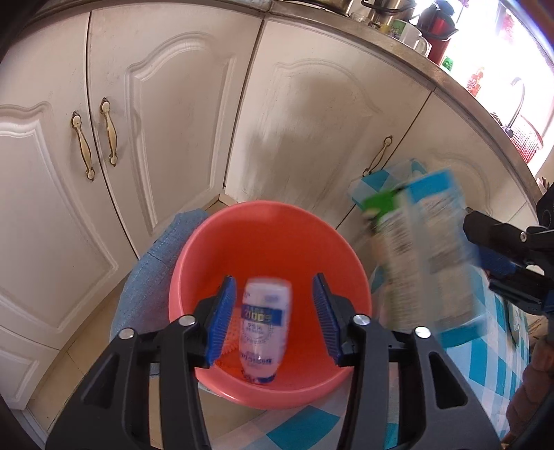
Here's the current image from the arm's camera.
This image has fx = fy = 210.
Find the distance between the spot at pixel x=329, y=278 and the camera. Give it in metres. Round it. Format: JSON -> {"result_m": 0.28}
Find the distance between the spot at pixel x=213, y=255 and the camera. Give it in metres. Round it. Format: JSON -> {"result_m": 0.25}
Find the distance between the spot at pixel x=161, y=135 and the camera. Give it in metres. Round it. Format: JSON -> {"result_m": 0.36}
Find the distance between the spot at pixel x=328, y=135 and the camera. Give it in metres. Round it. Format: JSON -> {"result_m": 0.47}
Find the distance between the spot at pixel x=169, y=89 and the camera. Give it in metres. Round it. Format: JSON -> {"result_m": 0.30}
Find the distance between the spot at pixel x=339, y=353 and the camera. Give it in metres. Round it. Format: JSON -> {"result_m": 0.06}
